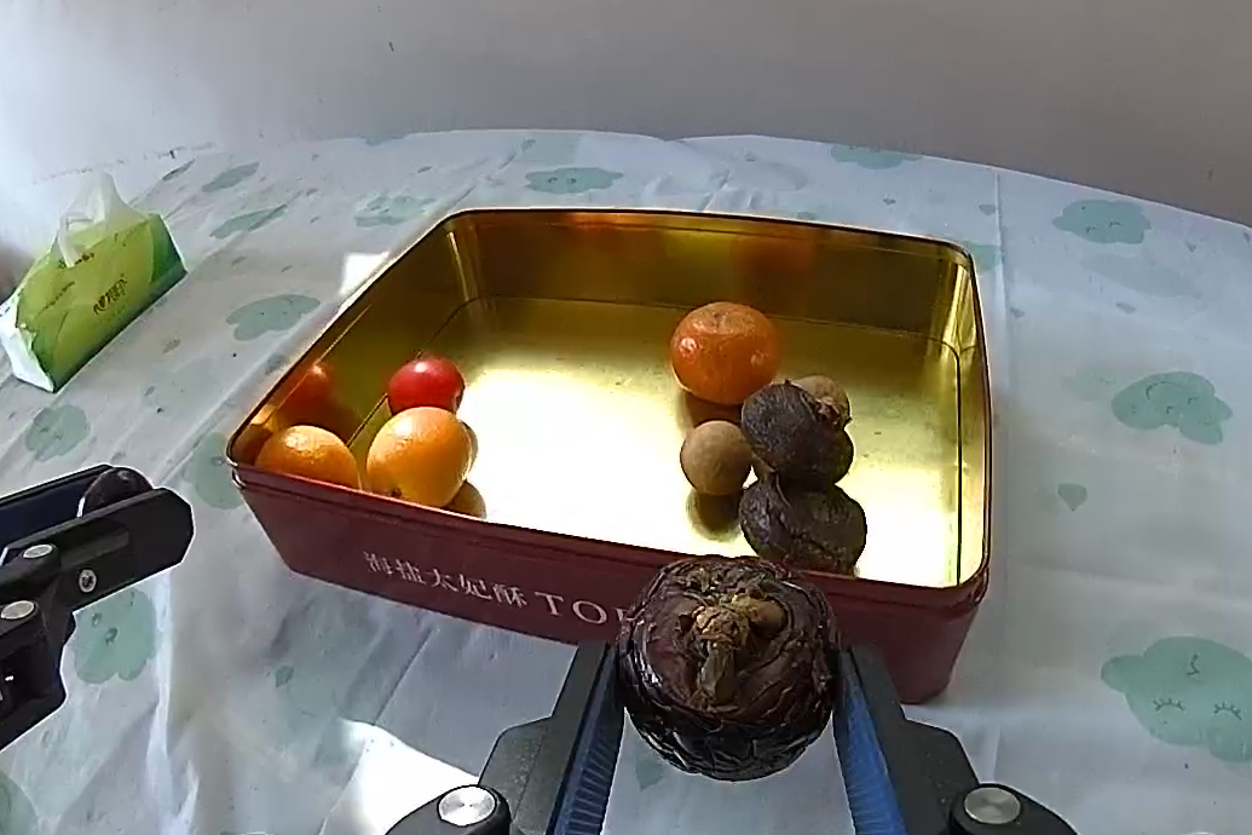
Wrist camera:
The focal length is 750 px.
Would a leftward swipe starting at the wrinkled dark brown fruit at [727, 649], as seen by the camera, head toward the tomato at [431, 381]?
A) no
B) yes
B
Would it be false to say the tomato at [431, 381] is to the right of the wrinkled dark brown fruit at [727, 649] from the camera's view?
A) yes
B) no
A
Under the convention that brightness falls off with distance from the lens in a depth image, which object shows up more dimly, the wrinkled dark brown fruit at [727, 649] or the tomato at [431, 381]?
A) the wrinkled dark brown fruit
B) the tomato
B
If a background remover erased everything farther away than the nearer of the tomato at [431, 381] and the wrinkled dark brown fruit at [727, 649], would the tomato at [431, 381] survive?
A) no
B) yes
A
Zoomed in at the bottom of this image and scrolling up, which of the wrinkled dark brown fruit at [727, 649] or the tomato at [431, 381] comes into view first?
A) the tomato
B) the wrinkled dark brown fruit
B
